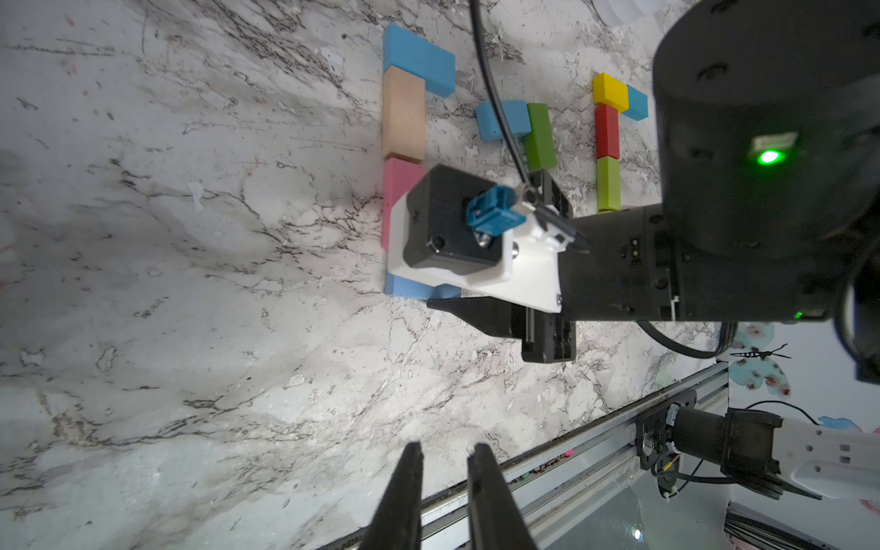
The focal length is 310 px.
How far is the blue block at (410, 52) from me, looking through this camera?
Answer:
0.230 m.
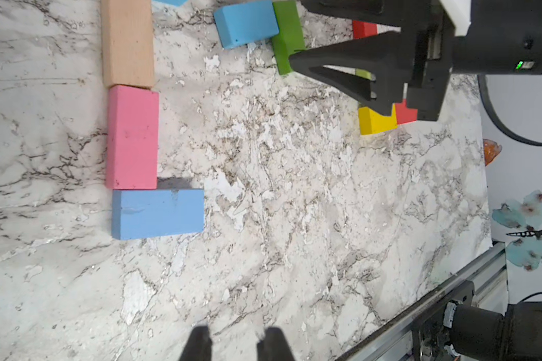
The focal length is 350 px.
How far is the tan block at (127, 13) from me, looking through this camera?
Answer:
0.223 m.
